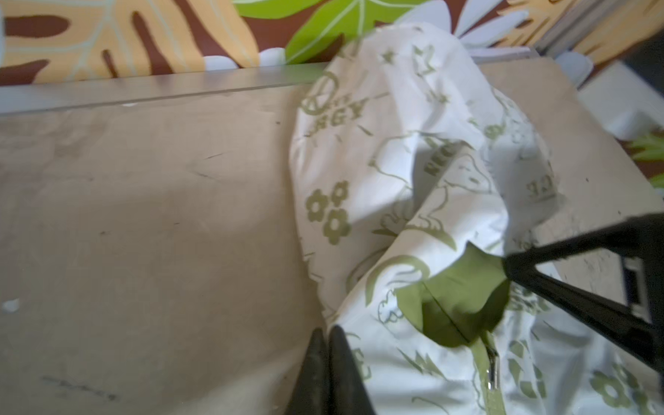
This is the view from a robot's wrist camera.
pixel [569, 49]-pixel [262, 126] closer to camera:
Pixel [262, 126].
nearer to lens (pixel [484, 301] / pixel [88, 211]):
Pixel [88, 211].
pixel [409, 402] depth estimate:
12 cm.
less depth (pixel [543, 398] vs pixel [223, 373]):
Pixel [223, 373].
true distance pixel [543, 398] to pixel [223, 373]:
18 cm.
